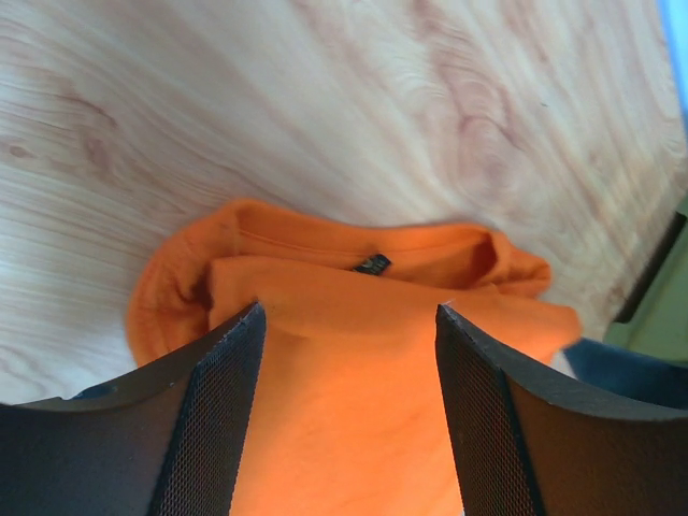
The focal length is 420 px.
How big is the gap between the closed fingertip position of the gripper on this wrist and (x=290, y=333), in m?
0.02

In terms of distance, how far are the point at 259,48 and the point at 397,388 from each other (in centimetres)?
15.2

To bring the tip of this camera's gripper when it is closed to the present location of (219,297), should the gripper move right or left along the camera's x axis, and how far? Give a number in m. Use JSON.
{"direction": "left", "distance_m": 0.043}

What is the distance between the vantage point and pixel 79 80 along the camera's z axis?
11.3cm

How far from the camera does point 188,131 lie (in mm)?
134

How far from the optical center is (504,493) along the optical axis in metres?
0.08

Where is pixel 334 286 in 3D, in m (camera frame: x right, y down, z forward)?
(-0.006, 0.010, 0.165)

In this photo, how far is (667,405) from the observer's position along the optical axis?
0.794 feet

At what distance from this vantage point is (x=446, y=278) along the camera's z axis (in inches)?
9.07

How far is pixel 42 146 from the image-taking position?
0.372 ft

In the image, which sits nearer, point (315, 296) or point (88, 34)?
point (88, 34)

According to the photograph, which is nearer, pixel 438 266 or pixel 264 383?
pixel 264 383

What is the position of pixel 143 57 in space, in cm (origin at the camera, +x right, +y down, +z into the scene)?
(-6.0, -5.9, 12.0)

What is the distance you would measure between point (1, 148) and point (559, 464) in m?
0.14

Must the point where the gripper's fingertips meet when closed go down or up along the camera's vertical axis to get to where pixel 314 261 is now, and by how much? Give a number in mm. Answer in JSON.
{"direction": "up", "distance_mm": 20}

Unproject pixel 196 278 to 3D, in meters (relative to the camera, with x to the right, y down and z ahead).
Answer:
(-0.054, 0.006, 0.144)

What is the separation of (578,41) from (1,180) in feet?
0.90

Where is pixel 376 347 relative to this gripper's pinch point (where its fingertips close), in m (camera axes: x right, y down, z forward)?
(0.012, 0.016, 0.026)

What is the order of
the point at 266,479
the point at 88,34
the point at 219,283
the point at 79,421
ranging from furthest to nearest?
the point at 266,479
the point at 219,283
the point at 88,34
the point at 79,421

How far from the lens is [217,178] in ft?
0.47

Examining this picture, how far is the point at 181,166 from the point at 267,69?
0.143ft

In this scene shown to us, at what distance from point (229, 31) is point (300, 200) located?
0.207ft

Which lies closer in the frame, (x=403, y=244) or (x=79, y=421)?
(x=79, y=421)

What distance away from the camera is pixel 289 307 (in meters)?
0.15

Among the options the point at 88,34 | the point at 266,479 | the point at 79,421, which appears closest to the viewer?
the point at 79,421

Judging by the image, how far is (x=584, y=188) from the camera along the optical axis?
301 millimetres
